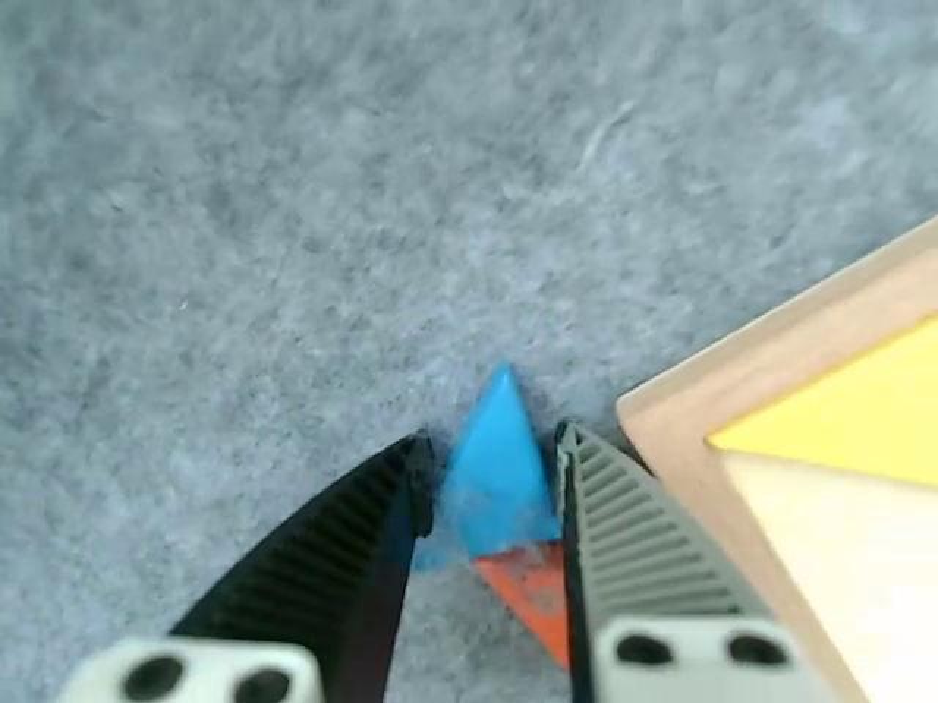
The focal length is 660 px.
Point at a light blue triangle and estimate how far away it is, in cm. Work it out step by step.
Pixel: (496, 506)
Edges: (447, 473), (538, 449)
Apparent size = sqrt((538 - 447)^2 + (473 - 449)^2) = 94 px
True size ≈ 1.7 cm
Depth = focal length * true size / apparent size = 660 * 1.7 / 94 = 11.9 cm
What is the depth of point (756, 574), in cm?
12.0
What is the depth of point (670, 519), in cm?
9.7
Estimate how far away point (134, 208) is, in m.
0.106
